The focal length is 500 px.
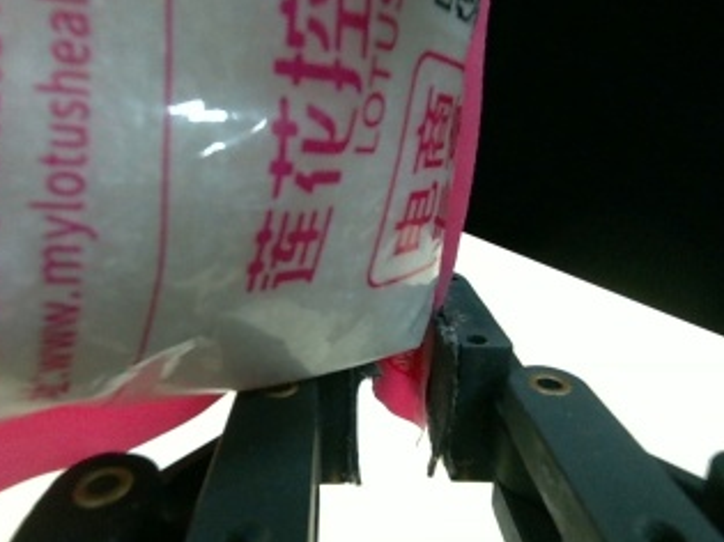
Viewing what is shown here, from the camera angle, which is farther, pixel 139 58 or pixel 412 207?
pixel 412 207

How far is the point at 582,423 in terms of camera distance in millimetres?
64

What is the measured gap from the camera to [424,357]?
87mm

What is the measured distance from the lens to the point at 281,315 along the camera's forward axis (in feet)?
0.203

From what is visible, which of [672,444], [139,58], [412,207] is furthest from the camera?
[672,444]

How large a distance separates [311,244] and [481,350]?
0.106 feet

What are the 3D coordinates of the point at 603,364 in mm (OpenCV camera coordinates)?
(126, 49, 265)

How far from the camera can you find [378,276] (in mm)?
68

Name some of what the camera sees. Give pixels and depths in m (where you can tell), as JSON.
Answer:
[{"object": "clear printed pouch", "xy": [143, 191]}, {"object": "pale table", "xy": [637, 341], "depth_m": 0.294}]

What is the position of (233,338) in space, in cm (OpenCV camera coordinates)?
(-1.6, 0.8, 6.0)

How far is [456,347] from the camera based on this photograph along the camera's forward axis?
7.6 centimetres

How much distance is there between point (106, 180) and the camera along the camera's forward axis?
0.141 feet

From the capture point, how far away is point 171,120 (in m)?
0.044

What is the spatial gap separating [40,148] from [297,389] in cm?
4.5

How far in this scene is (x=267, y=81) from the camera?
0.154 ft

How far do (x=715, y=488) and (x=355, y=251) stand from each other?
0.050 m

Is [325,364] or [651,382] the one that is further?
[651,382]
